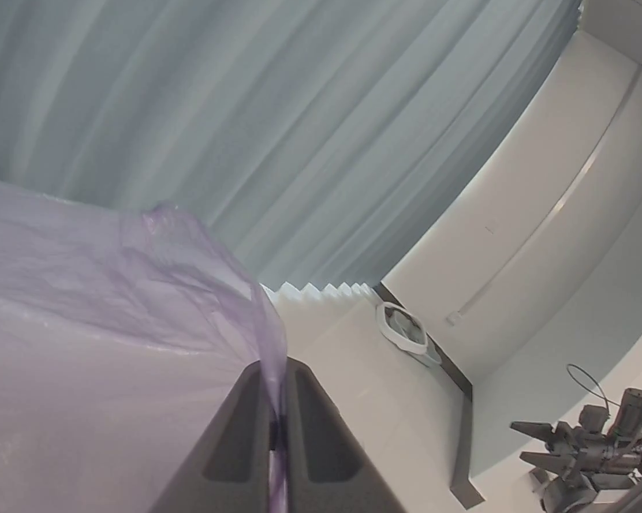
sensor-to-spot at pixel (x=420, y=400) distance	148.9 cm.
depth to the spot at pixel (x=343, y=394)	110.4 cm.
depth to the spot at pixel (x=374, y=355)	152.3 cm.
more distant: the spot at pixel (x=242, y=11) or the spot at pixel (x=540, y=294)	The spot at pixel (x=540, y=294).
measured depth of the spot at pixel (x=63, y=154)	36.8 cm.
the spot at pixel (x=242, y=11) / the spot at pixel (x=343, y=394) distance	118.5 cm.
